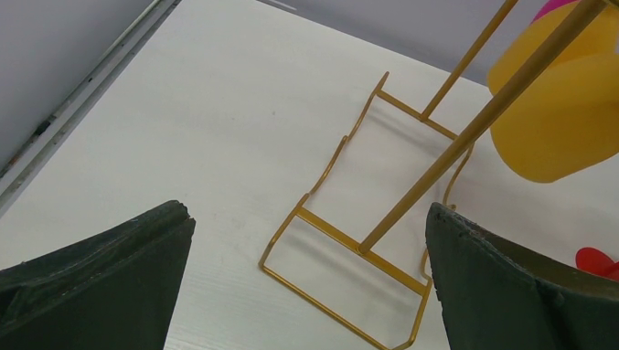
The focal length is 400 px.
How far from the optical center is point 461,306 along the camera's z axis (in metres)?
0.11

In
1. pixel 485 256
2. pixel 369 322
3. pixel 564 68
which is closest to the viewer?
pixel 485 256

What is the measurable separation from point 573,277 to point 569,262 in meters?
0.53

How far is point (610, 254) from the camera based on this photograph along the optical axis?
1.774 feet

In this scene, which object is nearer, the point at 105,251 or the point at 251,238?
the point at 105,251

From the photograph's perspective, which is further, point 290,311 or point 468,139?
point 290,311

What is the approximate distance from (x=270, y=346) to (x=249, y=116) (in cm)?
27.7

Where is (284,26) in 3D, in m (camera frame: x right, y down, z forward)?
(-0.040, -0.242, 0.641)

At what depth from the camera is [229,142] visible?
47.9cm

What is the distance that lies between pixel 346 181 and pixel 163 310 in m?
0.38

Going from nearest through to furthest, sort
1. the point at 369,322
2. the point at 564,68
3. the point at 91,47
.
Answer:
the point at 564,68 → the point at 369,322 → the point at 91,47

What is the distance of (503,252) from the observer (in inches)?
3.63

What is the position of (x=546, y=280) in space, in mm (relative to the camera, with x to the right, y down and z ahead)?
(46, 20, 75)

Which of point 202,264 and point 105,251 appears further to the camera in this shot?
point 202,264

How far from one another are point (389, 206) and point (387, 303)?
0.12 metres

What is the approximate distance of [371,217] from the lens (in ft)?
1.54

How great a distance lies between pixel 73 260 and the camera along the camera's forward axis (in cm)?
9.0

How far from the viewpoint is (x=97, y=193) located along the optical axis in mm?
398

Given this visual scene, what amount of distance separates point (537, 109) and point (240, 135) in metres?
0.32

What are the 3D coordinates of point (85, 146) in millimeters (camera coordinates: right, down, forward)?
(-238, -30, 424)

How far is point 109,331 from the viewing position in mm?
96

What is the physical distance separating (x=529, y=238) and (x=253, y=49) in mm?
467

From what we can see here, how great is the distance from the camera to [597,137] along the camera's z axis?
0.902ft
